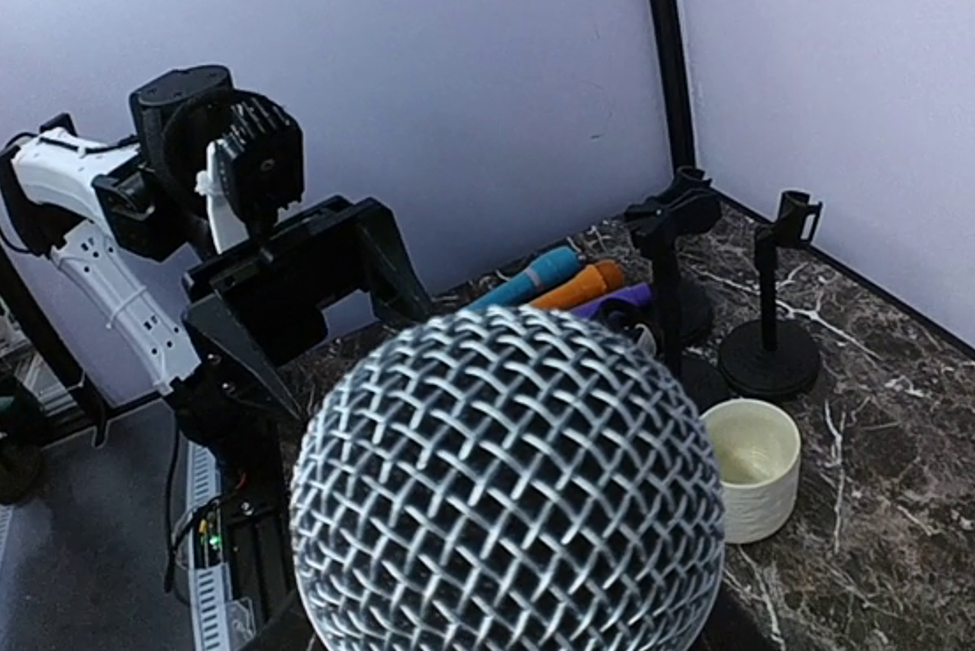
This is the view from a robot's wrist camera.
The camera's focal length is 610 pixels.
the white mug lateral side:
right
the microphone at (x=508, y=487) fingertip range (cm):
4
